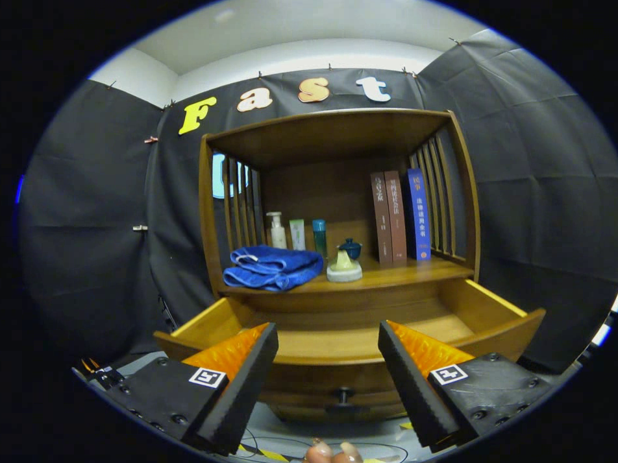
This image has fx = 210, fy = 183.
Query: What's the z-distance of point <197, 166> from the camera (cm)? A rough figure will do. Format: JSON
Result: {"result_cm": 105}
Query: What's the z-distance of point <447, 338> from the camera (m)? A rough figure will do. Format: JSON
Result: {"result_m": 0.27}
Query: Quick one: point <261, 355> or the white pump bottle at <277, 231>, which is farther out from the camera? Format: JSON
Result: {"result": "white pump bottle at <277, 231>"}
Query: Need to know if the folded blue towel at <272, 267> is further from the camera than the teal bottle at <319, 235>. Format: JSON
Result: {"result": false}
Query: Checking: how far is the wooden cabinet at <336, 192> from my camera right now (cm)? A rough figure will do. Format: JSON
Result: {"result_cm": 68}
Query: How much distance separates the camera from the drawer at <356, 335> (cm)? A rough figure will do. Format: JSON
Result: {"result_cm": 36}
